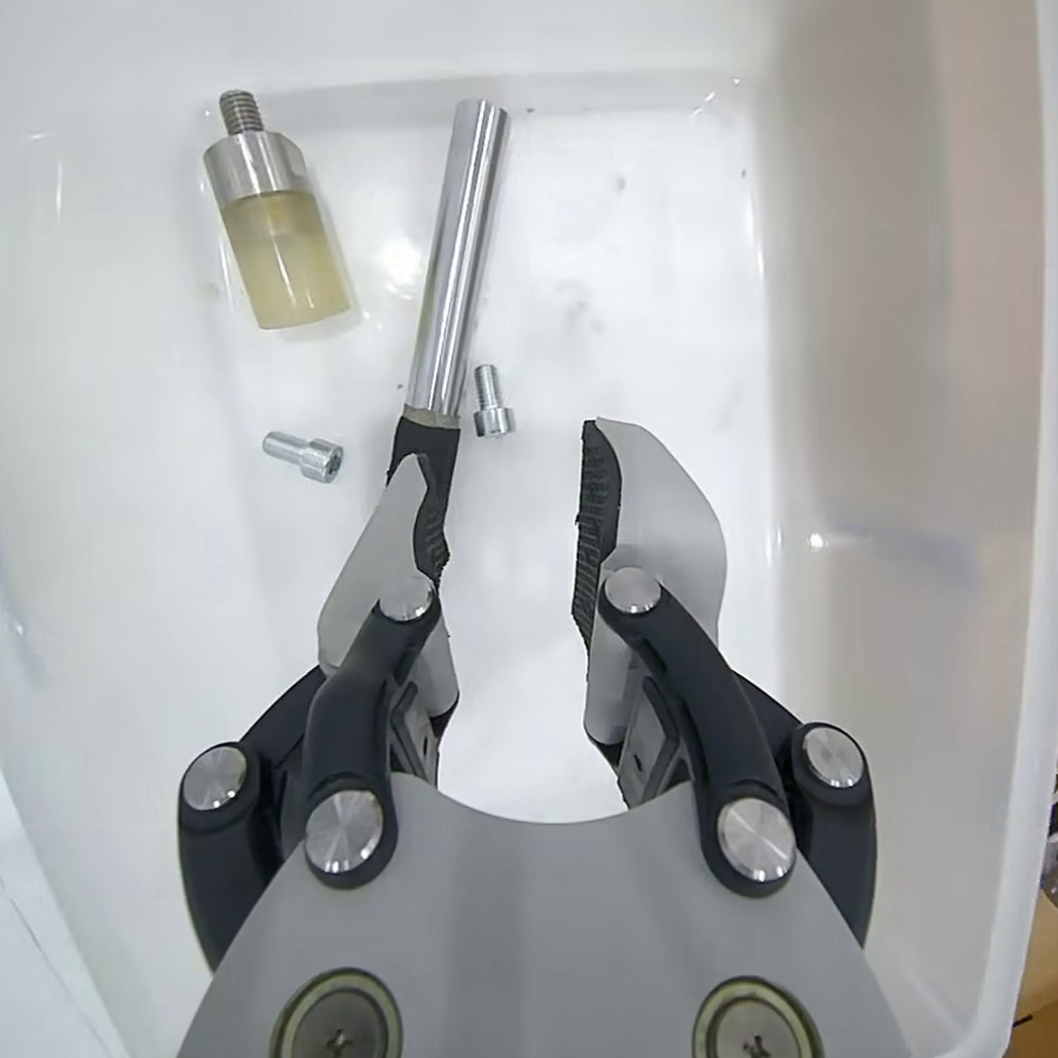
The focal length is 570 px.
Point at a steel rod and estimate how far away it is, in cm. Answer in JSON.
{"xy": [460, 257], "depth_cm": 16.6}
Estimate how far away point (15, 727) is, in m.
0.174
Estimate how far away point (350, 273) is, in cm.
16.5
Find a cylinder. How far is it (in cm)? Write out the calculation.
Position in the image: (272, 223)
Endpoints: (232, 91), (310, 324)
Size in the image = √((310 - 232)² + (324 - 91)²) = 246 px
Physical size ≈ 6.5 cm
Distance from the camera = focal length × physical size / size in the image = 570 × 6.5 / 246 = 15.1 cm
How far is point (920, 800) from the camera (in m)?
0.175
